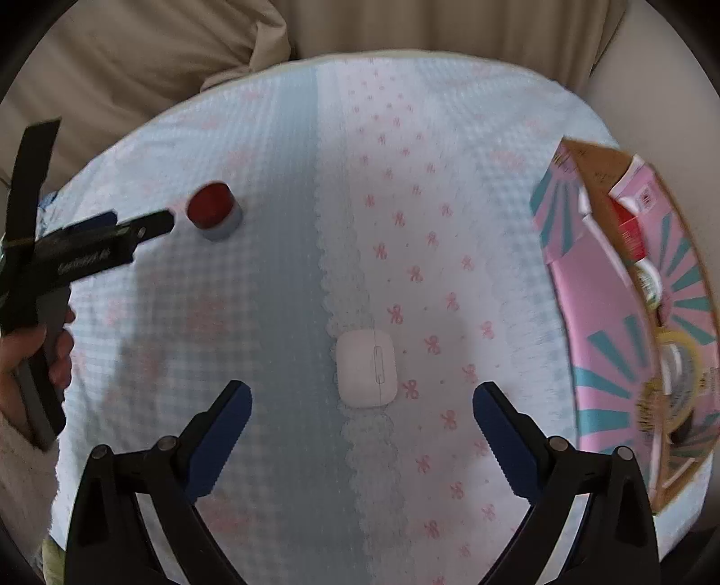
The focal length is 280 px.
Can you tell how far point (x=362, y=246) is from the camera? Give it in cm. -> 24.8
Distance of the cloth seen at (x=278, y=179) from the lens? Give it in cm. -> 28.5
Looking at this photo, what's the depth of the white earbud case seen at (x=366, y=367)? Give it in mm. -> 204
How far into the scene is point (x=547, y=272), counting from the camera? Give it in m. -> 0.223
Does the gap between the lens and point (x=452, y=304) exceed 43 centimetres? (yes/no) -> no
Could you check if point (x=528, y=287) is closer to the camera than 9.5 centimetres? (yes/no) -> no
